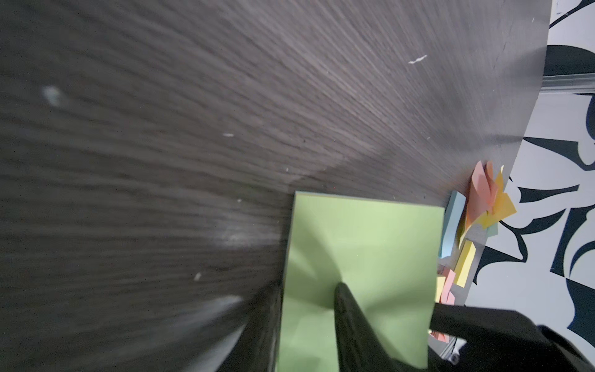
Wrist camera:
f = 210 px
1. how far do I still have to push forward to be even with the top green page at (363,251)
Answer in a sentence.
Along the tool axis, the top green page at (363,251) sits beyond the tool tip by 0.007 m.
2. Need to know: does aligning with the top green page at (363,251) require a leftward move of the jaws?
no
